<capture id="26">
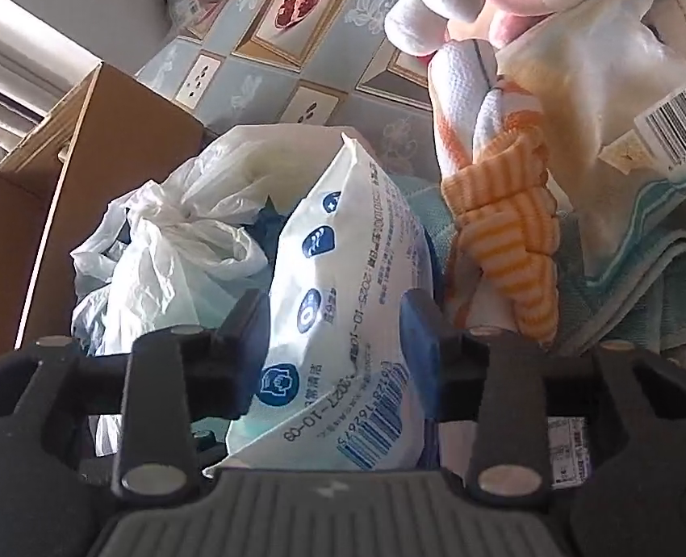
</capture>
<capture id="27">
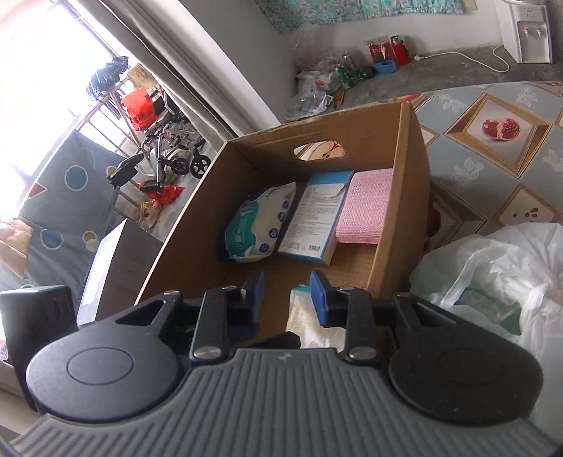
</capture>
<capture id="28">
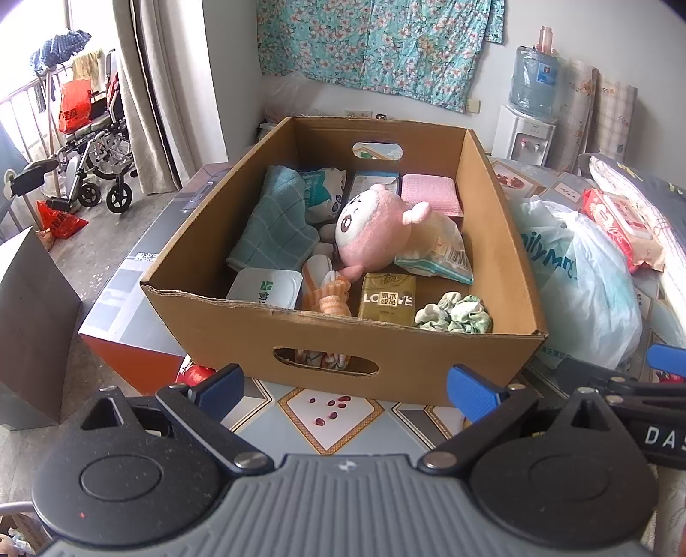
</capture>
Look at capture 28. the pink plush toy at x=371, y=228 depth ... 0.325 m.
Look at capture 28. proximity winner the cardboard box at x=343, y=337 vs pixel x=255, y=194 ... The cardboard box at x=343, y=337.
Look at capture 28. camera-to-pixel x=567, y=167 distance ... 1.530 m.
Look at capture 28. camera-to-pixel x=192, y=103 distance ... 1.219 m.
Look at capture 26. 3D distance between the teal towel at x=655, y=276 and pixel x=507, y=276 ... 0.061 m.
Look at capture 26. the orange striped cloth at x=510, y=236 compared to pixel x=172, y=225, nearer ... The orange striped cloth at x=510, y=236.
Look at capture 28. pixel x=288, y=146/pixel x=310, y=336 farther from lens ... Pixel x=288, y=146.
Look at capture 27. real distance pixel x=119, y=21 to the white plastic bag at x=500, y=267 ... 1.736 m.
